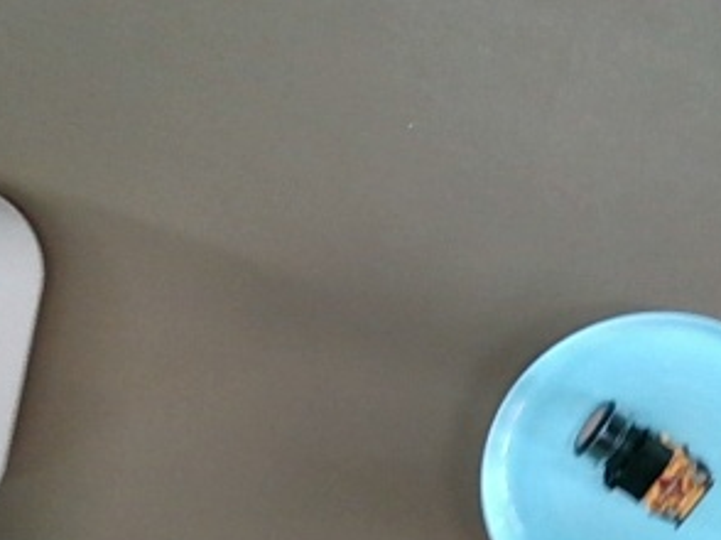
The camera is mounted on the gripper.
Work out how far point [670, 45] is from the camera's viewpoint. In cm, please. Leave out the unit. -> 46.9
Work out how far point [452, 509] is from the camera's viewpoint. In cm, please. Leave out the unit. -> 51.7
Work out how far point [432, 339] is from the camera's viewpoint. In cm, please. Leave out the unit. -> 51.1
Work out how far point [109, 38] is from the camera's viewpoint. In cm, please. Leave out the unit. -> 54.0
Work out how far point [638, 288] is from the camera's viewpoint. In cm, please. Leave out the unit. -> 48.2
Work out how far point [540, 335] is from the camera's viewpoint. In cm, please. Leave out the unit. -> 49.7
